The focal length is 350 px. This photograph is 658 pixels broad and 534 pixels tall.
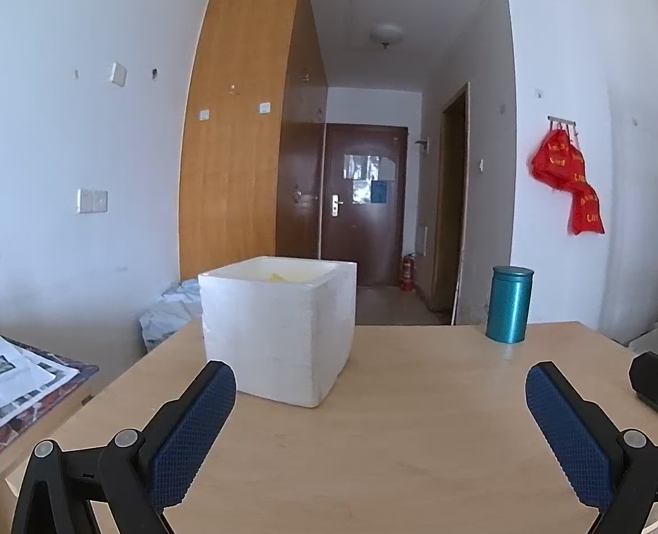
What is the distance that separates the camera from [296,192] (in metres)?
2.49

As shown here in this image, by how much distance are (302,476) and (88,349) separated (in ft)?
4.01

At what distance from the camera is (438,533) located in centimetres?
20.9

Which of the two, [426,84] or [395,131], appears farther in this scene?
[395,131]

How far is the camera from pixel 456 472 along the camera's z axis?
0.28m

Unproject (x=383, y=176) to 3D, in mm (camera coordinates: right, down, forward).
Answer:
(668, -1143, 4227)

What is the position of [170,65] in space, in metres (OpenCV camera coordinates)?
(-0.877, -1.041, 1.471)

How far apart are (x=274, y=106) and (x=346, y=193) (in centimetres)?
261.0

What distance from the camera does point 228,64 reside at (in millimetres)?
1698

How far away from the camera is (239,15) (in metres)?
1.64

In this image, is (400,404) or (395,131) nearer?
(400,404)

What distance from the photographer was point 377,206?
4.29m

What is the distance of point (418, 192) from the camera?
13.765ft

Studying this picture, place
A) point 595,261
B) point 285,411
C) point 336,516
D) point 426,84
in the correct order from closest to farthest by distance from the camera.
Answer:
point 336,516, point 285,411, point 595,261, point 426,84

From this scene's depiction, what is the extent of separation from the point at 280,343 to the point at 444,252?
300.2 centimetres

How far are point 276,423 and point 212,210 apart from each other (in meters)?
1.65

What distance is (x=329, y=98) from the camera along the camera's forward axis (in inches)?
161.77

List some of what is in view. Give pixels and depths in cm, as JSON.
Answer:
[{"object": "dark brown door", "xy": [364, 209], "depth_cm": 430.7}, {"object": "wooden wardrobe", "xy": [248, 125], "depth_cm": 175.5}, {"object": "pale wooden table", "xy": [389, 440], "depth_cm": 34.8}]
